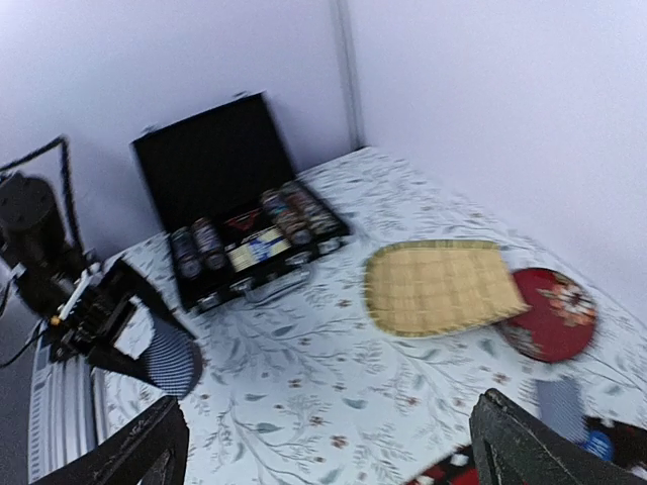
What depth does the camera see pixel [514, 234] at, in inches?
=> 20.6
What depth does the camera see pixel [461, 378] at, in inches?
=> 14.1
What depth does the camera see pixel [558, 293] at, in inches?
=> 16.0
